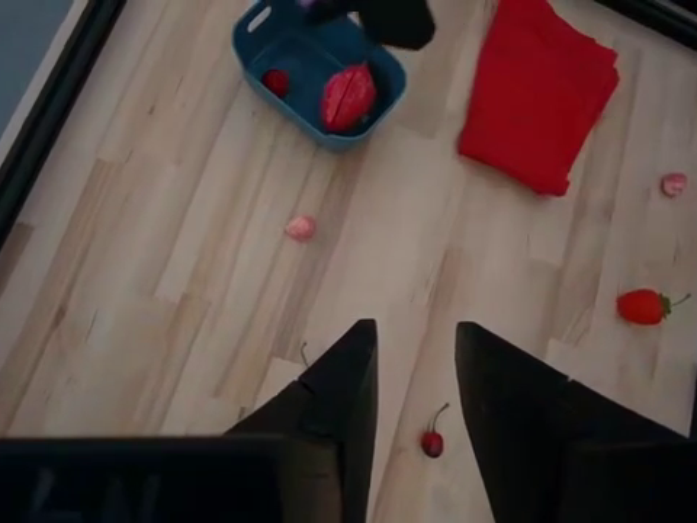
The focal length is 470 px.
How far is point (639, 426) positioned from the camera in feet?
0.19

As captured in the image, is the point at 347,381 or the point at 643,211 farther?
the point at 643,211

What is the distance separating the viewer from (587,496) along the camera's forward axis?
5.1cm

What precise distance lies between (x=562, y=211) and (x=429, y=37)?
0.28m

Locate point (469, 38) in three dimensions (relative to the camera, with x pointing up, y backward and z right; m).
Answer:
(0.260, -0.542, 0.142)

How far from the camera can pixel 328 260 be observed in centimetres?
46.8

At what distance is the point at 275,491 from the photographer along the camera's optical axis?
3.6 cm

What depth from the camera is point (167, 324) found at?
1.417ft

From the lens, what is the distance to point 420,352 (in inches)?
18.42

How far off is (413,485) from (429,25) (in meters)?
0.40

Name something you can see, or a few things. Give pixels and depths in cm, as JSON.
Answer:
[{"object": "cherry", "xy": [431, 442], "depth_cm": 44.0}]

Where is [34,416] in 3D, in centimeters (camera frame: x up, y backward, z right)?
(-12.9, -40.1, -26.1)

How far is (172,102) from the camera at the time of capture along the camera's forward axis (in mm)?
468

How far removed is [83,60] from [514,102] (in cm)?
44.1

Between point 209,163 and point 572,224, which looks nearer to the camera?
point 209,163

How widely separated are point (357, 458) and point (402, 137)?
46.7 cm

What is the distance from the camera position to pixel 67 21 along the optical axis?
1.495ft
